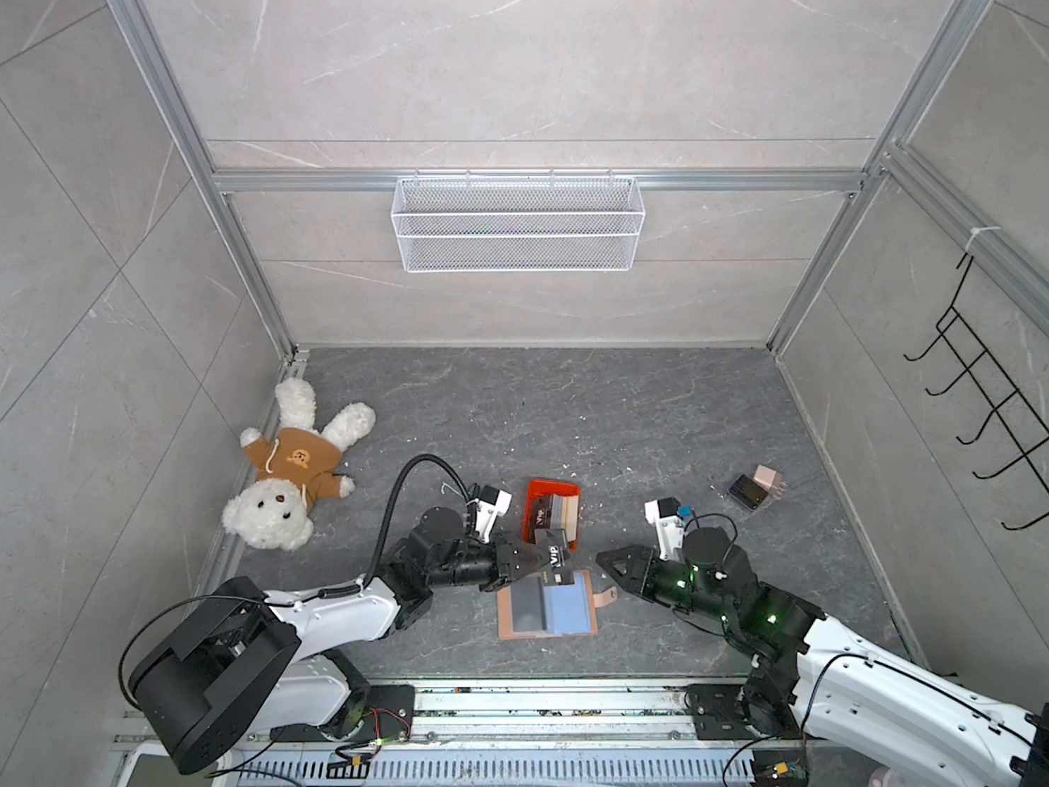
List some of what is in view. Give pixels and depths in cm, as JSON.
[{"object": "aluminium rail frame", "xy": [487, 733], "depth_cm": 74.2}, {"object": "small black pink box", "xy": [752, 490], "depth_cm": 96.7}, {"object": "white wire mesh basket", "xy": [439, 230], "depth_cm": 90.3}, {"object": "white teddy bear brown shirt", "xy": [299, 463], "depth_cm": 93.2}]
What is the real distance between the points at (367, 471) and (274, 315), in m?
0.446
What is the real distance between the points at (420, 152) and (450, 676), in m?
0.877
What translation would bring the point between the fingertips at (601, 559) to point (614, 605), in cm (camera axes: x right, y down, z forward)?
3.3, 9.5, 5.9
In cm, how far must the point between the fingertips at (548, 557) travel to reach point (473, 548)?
12.6
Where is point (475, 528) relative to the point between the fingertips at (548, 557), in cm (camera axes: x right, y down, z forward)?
-10.9, -5.5, -3.6
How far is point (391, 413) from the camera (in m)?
1.103
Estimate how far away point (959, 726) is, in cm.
46.0
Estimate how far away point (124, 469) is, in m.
0.753
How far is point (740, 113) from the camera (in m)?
0.861
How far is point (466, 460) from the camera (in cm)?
103.3
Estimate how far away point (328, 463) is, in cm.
97.8
